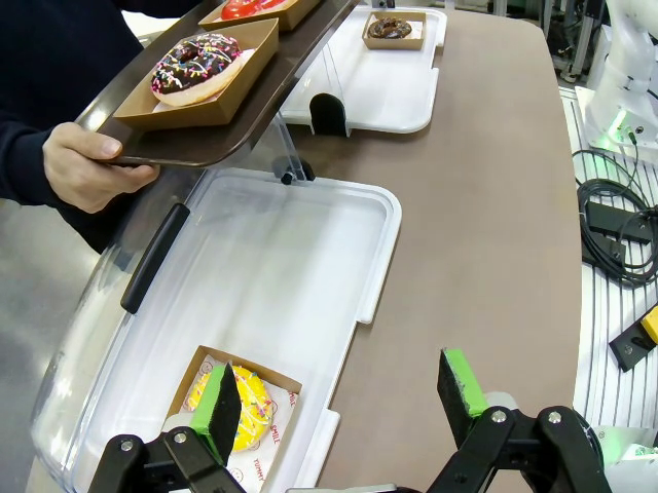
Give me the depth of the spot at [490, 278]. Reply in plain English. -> The spot at [490, 278] appears at a camera distance of 41.3 cm.
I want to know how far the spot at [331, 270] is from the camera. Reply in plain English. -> Along the camera's viewing axis, the spot at [331, 270] is 44.7 cm out.
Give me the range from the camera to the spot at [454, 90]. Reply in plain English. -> Relative to the camera, the spot at [454, 90] sits at a depth of 59.3 cm.
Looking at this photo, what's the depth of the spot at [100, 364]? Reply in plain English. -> Seen from the camera, the spot at [100, 364] lies at a depth of 41.2 cm.
